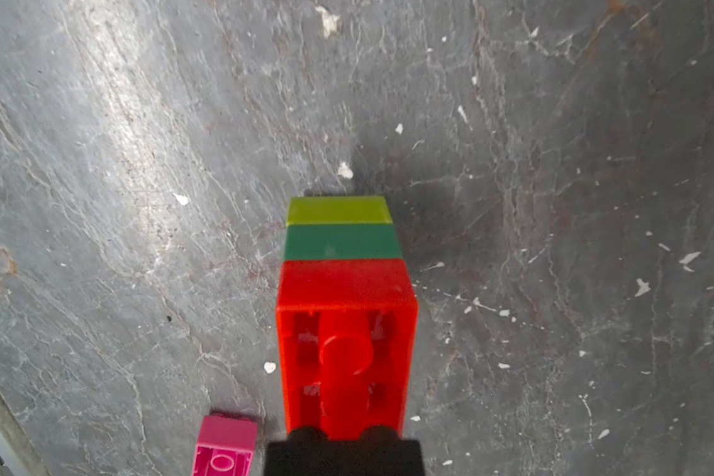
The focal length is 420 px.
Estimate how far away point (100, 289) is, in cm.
20.1
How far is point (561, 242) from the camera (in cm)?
20.3
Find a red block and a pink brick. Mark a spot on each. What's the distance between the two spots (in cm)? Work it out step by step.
Red block: pixel (345, 302), depth ≈ 9.2 cm
Pink brick: pixel (228, 436), depth ≈ 23.5 cm
Difference in the image plane ≈ 10.2 cm
Depth difference = 23.5 - 9.2 = 14.3 cm
Straight-line distance = √(difference in the image plane² + depth difference²) = √(10.2² + 14.3²) = 17.6 cm
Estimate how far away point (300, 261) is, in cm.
10.4
